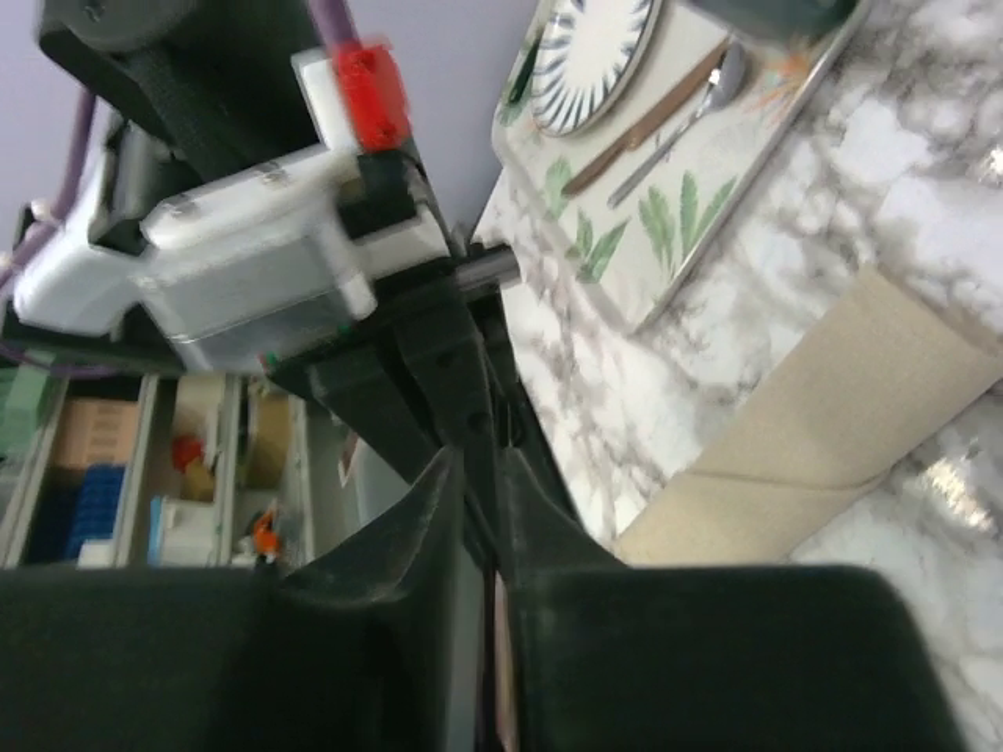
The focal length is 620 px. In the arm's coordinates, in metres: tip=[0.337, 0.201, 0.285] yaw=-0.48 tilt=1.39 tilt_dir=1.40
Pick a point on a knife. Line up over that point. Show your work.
Knife: pixel (695, 79)
Going straight down, the gripper lands at: (998, 516)
Offset right in the image ≈ -0.110 m
Offset up in the image ≈ 0.344 m
Image right, in the arm's axes = (cos(yaw), sin(yaw)) = (cos(-0.48), sin(-0.48)) = (0.887, -0.462)
Image up, in the arm's axes = (-sin(yaw), cos(yaw)) = (0.462, 0.887)
Move = offset right × image right + offset up × image up = -0.110 × (0.887, -0.462) + 0.344 × (0.462, 0.887) = (0.061, 0.356) m
Target = tip + move = (0.337, 0.201) + (0.061, 0.356) = (0.398, 0.557) m
Distance to move = √(0.061² + 0.356²) = 0.361 m
Lined up before the move (within 0.02 m)? 0.361 ≥ 0.02, so no
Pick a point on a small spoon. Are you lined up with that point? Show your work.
Small spoon: pixel (726, 79)
Going straight down, the gripper lands at: (998, 516)
Offset right in the image ≈ -0.080 m
Offset up in the image ≈ 0.314 m
Image right, in the arm's axes = (cos(yaw), sin(yaw)) = (cos(-0.48), sin(-0.48)) = (0.887, -0.462)
Image up, in the arm's axes = (-sin(yaw), cos(yaw)) = (0.462, 0.887)
Move = offset right × image right + offset up × image up = -0.080 × (0.887, -0.462) + 0.314 × (0.462, 0.887) = (0.074, 0.315) m
Target = tip + move = (0.337, 0.201) + (0.074, 0.315) = (0.411, 0.516) m
Distance to move = √(0.074² + 0.315²) = 0.324 m
Lined up (within 0.02 m)? 0.324 ≥ 0.02, so no
